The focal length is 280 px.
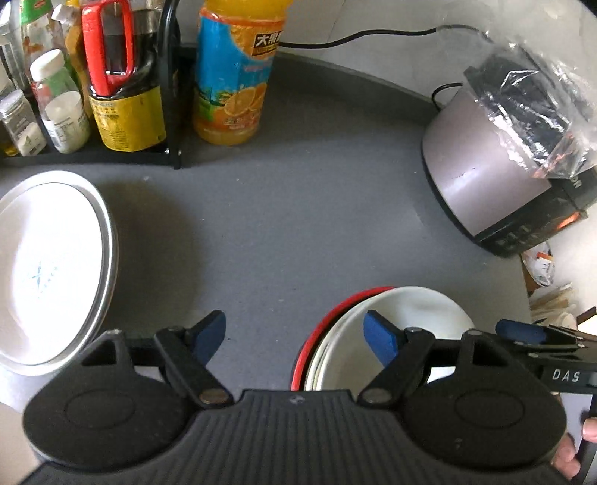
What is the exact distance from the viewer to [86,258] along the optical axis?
7.35 inches

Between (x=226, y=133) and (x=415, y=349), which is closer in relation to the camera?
(x=415, y=349)

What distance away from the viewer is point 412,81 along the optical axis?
1.296 feet

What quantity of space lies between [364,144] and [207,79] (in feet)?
0.798

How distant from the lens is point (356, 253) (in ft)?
1.015

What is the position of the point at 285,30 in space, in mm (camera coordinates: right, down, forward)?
(-15, -316, 310)

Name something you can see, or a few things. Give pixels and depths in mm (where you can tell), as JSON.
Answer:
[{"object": "orange juice bottle", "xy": [234, 75], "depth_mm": 216}, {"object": "rice cooker", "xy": [503, 168], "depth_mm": 248}, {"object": "red bowl", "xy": [317, 336]}, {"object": "metal plate", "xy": [48, 269]}]

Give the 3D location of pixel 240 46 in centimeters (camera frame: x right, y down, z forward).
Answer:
(-4.7, -17.1, 18.7)

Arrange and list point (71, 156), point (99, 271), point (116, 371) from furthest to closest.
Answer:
point (71, 156), point (99, 271), point (116, 371)

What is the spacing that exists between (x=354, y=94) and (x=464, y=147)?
0.201 m

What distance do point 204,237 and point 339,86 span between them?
0.320 m

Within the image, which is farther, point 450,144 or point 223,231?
point 450,144

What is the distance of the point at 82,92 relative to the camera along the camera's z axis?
0.207m

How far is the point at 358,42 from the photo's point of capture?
0.332m

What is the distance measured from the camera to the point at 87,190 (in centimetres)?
20.5

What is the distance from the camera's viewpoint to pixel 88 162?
257 mm

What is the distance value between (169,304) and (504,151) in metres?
0.391

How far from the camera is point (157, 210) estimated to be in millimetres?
265
